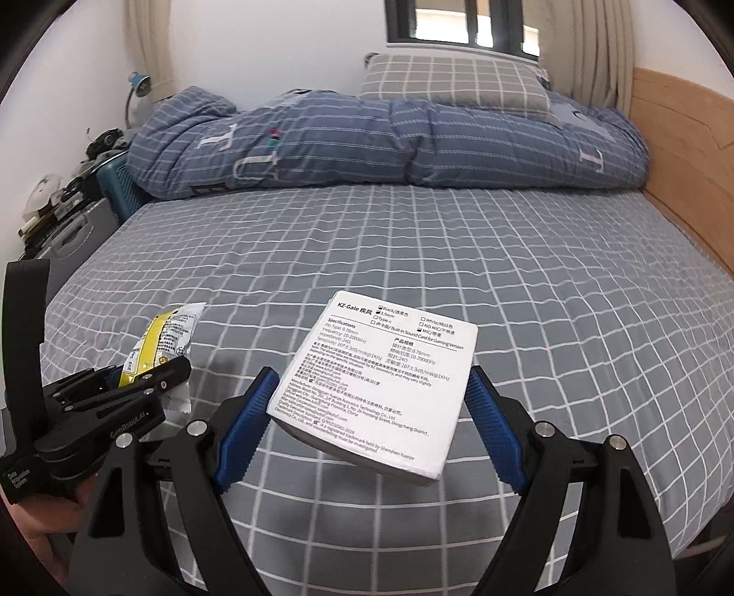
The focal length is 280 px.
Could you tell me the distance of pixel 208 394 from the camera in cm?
25.3

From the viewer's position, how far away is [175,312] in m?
0.20

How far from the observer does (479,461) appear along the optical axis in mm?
195

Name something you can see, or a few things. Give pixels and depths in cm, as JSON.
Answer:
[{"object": "flat white printed cardboard box", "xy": [380, 381], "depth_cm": 10.2}]

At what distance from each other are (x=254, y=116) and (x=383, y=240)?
56.8 centimetres

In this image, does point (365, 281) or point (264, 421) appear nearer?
point (264, 421)

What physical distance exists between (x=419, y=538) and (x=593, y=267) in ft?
1.60

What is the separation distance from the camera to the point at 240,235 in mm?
524

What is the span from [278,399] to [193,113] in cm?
111.5

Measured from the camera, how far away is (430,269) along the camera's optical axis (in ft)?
1.32

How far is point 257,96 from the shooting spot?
871 millimetres

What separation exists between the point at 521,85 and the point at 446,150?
0.40m

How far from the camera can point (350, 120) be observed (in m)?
0.58

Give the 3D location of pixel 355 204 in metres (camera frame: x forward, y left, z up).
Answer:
(0.602, 0.041, 0.210)

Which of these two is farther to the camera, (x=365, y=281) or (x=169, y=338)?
(x=365, y=281)

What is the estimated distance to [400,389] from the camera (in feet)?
0.33

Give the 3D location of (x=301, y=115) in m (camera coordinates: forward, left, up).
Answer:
(0.600, 0.186, 0.472)

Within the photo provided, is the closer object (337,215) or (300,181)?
(337,215)
